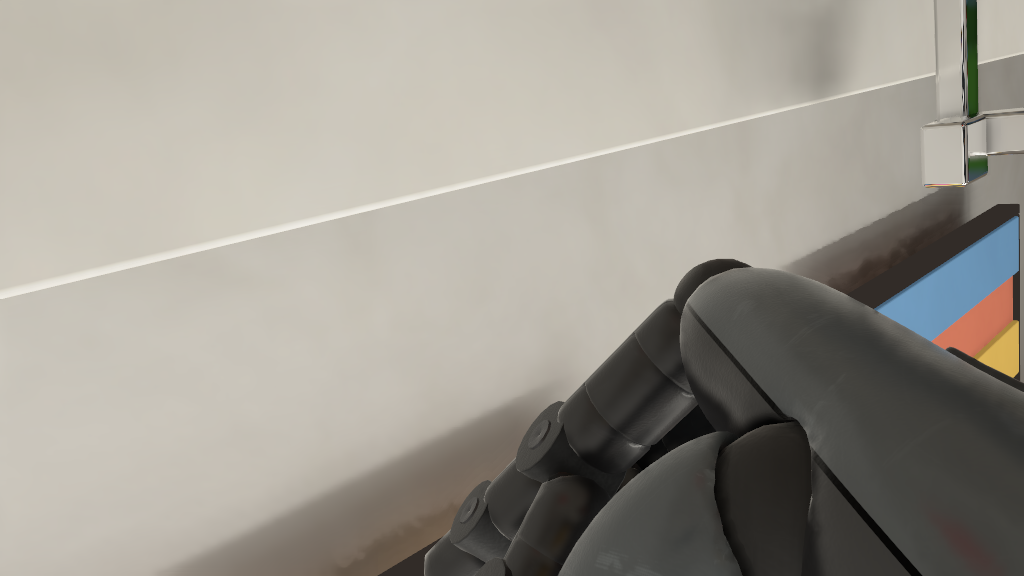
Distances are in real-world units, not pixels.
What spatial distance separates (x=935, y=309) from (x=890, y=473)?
195.0cm

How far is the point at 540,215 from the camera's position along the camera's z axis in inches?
43.85

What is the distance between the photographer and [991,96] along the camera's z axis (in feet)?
7.73

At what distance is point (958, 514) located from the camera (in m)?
0.06

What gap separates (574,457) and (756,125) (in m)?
1.47

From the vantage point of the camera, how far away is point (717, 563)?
79 millimetres

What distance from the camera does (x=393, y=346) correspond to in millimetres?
961

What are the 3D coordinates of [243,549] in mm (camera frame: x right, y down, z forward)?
(-312, 303, 848)

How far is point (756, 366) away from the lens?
9.7cm

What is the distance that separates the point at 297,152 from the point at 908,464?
386 millimetres

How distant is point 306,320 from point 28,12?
0.58m

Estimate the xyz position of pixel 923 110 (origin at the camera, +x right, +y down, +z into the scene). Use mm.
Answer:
(1135, -489, 2016)

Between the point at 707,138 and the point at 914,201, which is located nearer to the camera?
the point at 707,138

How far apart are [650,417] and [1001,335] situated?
240.6cm

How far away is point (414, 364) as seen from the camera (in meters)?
0.98

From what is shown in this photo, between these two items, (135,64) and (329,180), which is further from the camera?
(329,180)

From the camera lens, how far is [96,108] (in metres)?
0.34

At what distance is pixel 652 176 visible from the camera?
128.0 cm

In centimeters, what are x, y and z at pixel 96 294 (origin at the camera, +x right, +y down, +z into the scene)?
(-41.5, 0.7, 73.1)

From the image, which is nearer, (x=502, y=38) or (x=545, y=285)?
(x=502, y=38)

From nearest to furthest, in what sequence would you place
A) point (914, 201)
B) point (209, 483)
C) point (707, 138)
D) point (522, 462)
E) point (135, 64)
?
point (522, 462), point (135, 64), point (209, 483), point (707, 138), point (914, 201)

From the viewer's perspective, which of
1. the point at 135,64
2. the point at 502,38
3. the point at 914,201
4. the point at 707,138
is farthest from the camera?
the point at 914,201

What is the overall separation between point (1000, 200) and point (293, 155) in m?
2.75
